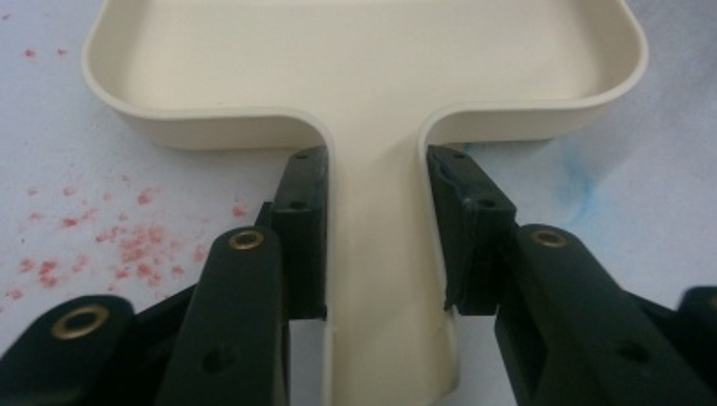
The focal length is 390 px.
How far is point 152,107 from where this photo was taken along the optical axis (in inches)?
5.12

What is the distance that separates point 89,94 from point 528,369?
16.7 centimetres

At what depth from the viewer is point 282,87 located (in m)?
0.14

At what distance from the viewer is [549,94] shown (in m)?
0.14

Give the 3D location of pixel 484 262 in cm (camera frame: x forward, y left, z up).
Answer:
(7.1, -2.3, -1.1)

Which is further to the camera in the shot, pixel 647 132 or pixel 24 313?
pixel 647 132

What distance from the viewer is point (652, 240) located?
0.13m

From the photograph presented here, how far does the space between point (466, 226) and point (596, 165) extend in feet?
0.31

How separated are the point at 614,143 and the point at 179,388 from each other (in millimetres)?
155

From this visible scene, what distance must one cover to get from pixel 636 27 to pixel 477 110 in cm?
6.2

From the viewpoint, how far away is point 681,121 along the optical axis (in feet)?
0.47

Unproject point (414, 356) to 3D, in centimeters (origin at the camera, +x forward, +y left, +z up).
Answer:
(9.4, -1.3, -3.7)

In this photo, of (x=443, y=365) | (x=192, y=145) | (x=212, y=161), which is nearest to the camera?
(x=443, y=365)

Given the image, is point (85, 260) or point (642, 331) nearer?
point (642, 331)

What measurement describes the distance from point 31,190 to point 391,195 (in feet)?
0.40

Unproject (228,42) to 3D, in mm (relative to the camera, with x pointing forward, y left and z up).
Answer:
(149, 49, 61)

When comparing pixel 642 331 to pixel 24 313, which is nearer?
pixel 642 331

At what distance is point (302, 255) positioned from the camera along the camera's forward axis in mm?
67

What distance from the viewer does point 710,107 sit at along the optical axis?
14.6cm

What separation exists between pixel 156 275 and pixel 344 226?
0.06m

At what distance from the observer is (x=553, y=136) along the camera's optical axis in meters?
0.12

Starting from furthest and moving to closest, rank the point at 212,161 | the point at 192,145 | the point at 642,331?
the point at 212,161
the point at 192,145
the point at 642,331

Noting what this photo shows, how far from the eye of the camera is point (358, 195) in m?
0.11
